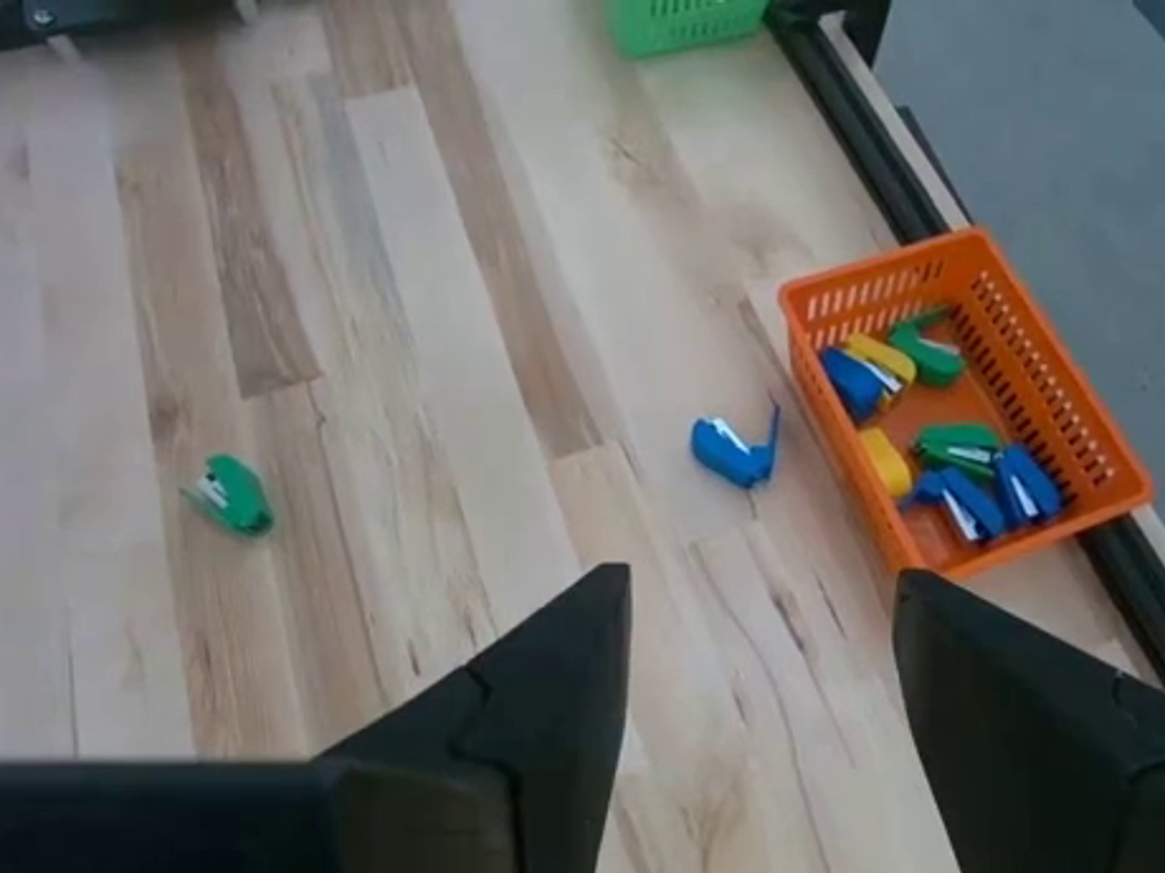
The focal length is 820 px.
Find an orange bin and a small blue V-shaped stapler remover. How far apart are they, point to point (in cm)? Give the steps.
Orange bin: at (1021, 390), depth ≈ 39.9 cm
Small blue V-shaped stapler remover: at (740, 459), depth ≈ 38.8 cm
Gap in the image plane ≈ 14.2 cm
Depth gap = 39.9 - 38.8 = 1.1 cm
Straight-line distance = √(gap in the image plane² + depth gap²) = √(14.2² + 1.1²) = 14.2 cm
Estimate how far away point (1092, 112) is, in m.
1.71
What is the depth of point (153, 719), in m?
0.34
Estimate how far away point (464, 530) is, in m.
0.38
